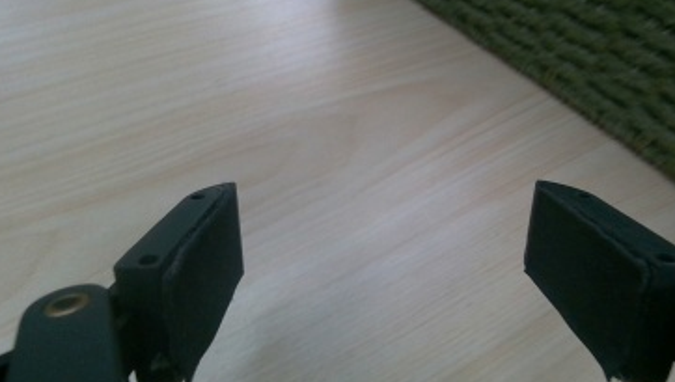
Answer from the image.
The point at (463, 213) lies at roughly seventeen centimetres from the camera.
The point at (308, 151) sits eighteen centimetres from the camera.
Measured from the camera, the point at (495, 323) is fifteen centimetres away.
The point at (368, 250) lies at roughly sixteen centimetres from the camera.
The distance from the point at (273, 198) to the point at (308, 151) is three centimetres.
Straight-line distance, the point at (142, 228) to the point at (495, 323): fourteen centimetres.
